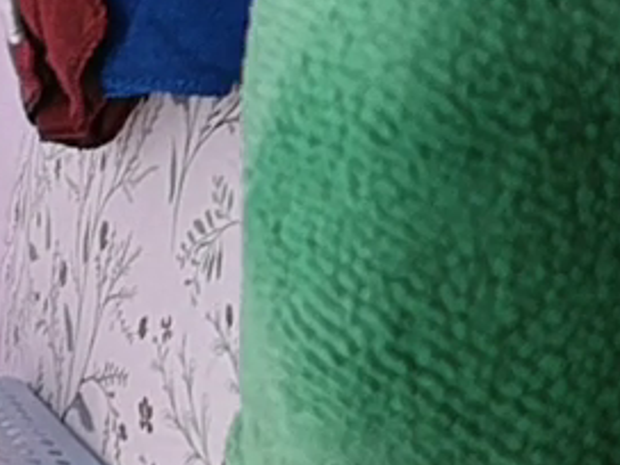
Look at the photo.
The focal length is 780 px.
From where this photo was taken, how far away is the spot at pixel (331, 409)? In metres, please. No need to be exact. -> 0.06 metres.
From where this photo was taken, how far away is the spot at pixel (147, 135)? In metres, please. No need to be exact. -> 0.36 metres.
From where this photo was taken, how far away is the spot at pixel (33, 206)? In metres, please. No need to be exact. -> 0.54 metres.
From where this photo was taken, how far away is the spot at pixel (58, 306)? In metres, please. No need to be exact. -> 0.46 metres.
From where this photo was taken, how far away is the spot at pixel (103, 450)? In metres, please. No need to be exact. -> 0.38 metres.
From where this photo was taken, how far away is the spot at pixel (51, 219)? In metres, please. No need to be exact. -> 0.49 metres.
